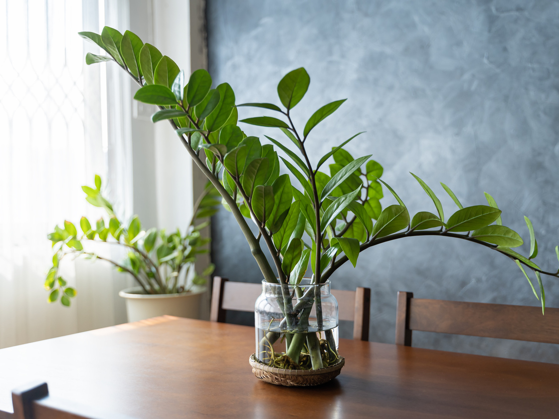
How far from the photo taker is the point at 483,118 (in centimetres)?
197

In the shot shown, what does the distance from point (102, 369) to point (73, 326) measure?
51.7 inches

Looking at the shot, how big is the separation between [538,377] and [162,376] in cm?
69

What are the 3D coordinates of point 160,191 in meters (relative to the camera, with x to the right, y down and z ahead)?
(-0.66, -0.10, 2.64)

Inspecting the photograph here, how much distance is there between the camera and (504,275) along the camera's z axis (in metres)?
1.94

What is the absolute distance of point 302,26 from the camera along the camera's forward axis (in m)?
2.39

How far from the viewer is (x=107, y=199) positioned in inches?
90.5

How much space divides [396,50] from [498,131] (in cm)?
57

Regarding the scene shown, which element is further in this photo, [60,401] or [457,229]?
[457,229]

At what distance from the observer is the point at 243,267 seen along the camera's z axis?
8.45 feet

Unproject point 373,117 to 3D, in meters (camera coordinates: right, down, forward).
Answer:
(0.43, -0.42, 2.21)

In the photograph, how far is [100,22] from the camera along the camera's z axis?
2.28 metres

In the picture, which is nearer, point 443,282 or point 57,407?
point 57,407

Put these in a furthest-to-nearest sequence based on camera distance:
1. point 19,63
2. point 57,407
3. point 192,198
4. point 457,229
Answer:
point 192,198
point 19,63
point 457,229
point 57,407

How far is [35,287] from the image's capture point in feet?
6.45

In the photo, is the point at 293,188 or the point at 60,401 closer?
the point at 60,401

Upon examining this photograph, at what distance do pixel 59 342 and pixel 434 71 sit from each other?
176cm

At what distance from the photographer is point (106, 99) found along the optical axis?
2.30m

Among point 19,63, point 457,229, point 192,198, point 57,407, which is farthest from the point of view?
point 192,198

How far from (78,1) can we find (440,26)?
1.61 m

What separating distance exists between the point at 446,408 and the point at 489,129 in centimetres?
151

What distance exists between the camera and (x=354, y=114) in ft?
7.40

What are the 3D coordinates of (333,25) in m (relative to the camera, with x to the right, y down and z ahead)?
(0.26, -0.89, 2.30)
